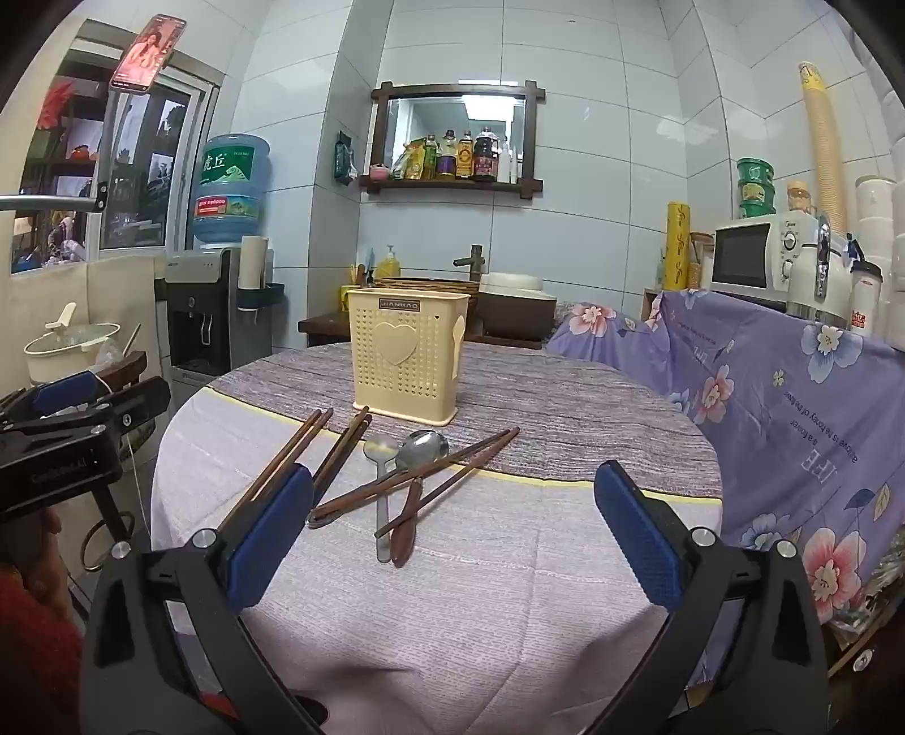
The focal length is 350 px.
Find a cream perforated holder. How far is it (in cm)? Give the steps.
Location: (406, 335)
Opposite edges: (398, 417), (409, 289)
Size in pixels = √((409 - 398)² + (417 - 289)²) = 128 px
Actual size ≈ 15.9 cm
Depth = focal length · actual size / size in pixels = 350 · 15.9 / 128 = 43.5 cm
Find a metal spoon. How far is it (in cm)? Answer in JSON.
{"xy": [382, 448], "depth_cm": 34.7}
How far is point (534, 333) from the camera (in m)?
0.99
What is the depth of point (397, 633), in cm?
14.6
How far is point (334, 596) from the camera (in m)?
0.17
